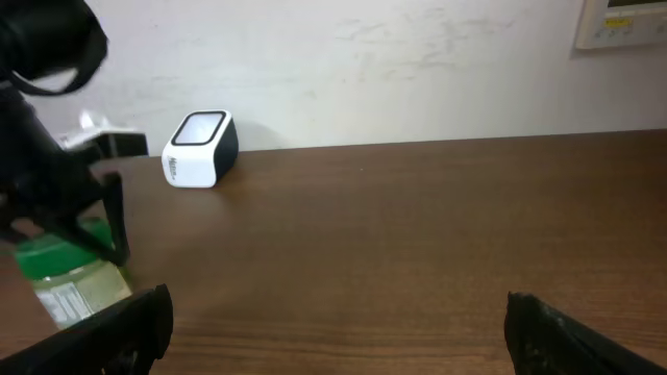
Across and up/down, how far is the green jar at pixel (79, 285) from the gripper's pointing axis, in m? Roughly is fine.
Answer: left by 0.20 m, down by 0.12 m
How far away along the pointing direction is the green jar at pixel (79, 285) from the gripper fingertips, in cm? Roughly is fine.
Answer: 14 cm
